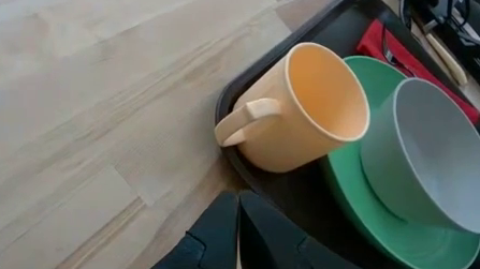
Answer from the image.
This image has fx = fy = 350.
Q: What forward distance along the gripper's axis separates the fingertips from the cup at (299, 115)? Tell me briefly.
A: 147 mm more.
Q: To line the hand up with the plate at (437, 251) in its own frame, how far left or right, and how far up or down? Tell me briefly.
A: Move 231 mm right and 172 mm down.
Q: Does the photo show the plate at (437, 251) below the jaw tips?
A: Yes.
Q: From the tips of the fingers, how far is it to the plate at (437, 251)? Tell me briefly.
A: Close to 357 mm.
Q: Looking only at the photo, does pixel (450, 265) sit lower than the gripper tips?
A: Yes.
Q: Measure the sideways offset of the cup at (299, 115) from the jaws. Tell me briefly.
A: 54 mm right, roughly.
